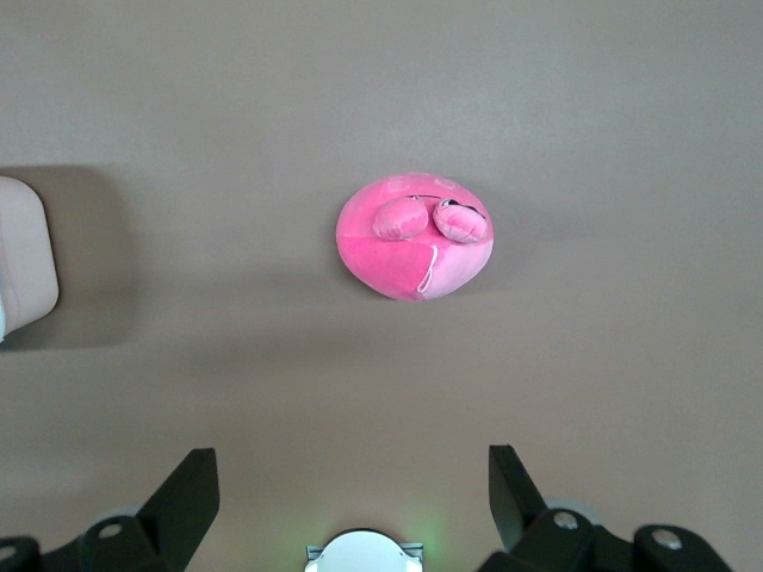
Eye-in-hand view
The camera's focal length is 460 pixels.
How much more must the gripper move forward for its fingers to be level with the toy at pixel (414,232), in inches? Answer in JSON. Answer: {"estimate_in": 11.7}
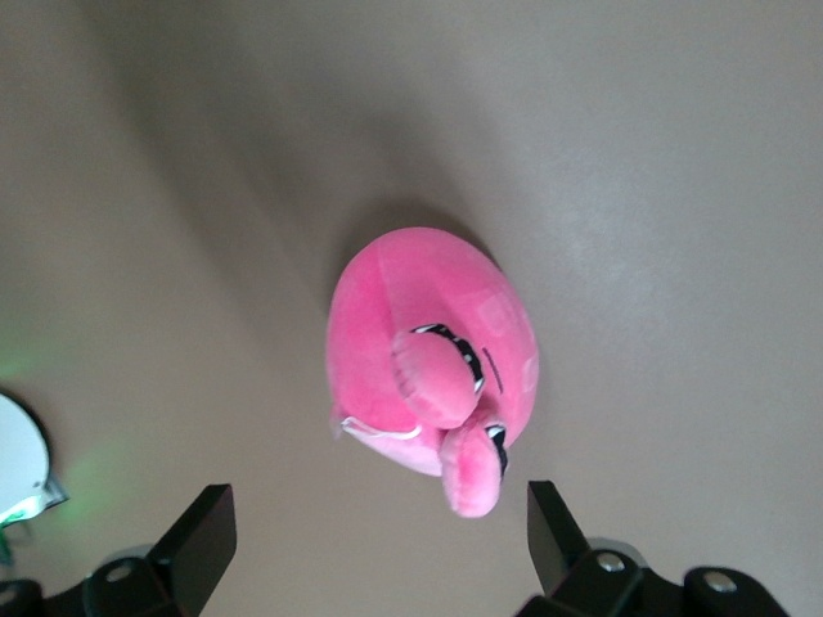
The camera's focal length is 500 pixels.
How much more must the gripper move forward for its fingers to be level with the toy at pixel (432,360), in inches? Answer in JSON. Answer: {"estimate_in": 3.5}
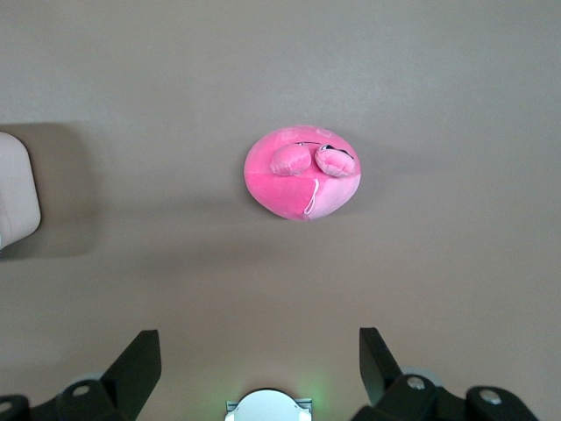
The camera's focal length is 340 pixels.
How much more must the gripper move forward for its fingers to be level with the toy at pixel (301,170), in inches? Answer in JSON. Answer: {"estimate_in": 11.6}
